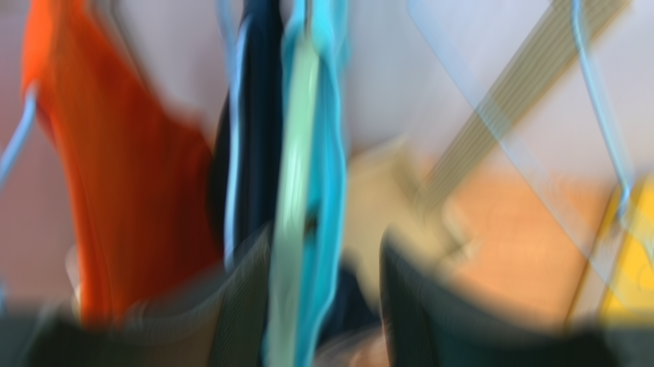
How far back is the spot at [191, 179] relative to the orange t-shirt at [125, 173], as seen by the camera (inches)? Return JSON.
{"estimate_in": 6.4}
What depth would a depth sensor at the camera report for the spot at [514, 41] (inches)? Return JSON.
{"estimate_in": 19.1}
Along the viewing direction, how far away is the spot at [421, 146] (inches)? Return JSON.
{"estimate_in": 27.7}
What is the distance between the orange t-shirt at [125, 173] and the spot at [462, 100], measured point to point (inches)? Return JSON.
{"estimate_in": 19.0}
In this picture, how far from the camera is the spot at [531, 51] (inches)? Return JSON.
{"estimate_in": 14.1}
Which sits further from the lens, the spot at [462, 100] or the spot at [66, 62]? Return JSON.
{"estimate": "spot at [462, 100]"}
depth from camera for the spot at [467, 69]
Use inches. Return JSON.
{"estimate_in": 21.0}
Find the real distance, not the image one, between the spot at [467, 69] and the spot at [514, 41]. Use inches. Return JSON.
{"estimate_in": 2.7}
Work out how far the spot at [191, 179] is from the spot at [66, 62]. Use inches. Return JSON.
{"estimate_in": 9.7}
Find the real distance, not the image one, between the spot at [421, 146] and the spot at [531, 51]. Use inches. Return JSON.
{"estimate_in": 13.8}
